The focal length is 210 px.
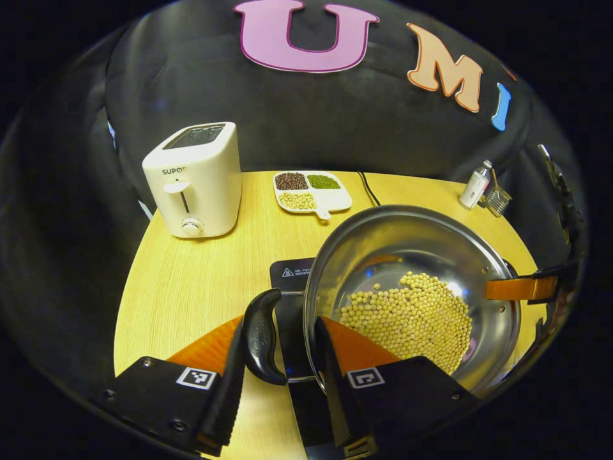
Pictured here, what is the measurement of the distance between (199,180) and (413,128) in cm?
52.0

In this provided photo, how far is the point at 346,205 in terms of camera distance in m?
0.396

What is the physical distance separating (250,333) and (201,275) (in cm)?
18.5

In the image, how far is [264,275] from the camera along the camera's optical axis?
0.270m

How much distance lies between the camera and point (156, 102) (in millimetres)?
260

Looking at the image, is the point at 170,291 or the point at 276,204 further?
the point at 276,204

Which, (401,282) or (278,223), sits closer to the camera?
(401,282)

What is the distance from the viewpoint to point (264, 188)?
420mm

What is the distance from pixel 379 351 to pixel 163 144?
36.3 cm

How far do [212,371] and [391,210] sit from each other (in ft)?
0.705

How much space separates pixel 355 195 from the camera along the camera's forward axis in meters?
0.444

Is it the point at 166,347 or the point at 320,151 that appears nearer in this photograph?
the point at 166,347

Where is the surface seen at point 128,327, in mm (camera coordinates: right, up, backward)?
(-235, -152, -163)

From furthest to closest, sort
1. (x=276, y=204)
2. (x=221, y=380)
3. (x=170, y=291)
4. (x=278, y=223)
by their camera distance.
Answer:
(x=276, y=204) > (x=278, y=223) > (x=170, y=291) > (x=221, y=380)

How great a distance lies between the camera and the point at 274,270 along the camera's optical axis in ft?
0.753

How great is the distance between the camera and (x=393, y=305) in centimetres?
19.7

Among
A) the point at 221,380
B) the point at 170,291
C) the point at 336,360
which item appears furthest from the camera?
the point at 170,291

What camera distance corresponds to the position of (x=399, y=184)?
0.511 m

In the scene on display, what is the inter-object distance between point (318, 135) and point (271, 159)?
0.425ft

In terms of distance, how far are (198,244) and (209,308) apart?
0.404ft

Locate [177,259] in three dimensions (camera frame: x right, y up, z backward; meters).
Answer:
(-0.195, -0.050, -0.262)

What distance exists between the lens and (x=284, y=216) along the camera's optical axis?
1.200 ft

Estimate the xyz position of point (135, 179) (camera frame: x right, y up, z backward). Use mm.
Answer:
(-446, 156, -382)
